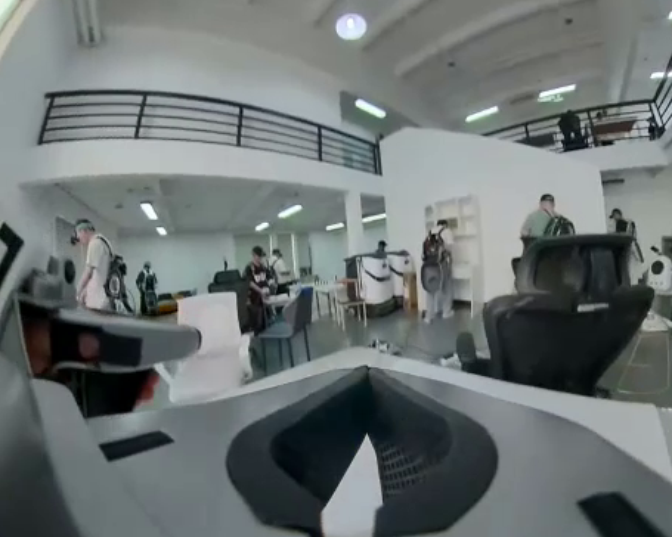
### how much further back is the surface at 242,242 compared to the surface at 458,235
That's about 4.1 m.

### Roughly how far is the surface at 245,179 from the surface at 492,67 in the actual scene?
Close to 6.8 m.

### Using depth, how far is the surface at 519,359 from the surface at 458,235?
It's about 3.3 m.

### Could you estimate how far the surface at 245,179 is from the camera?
It's roughly 3.2 m from the lens.

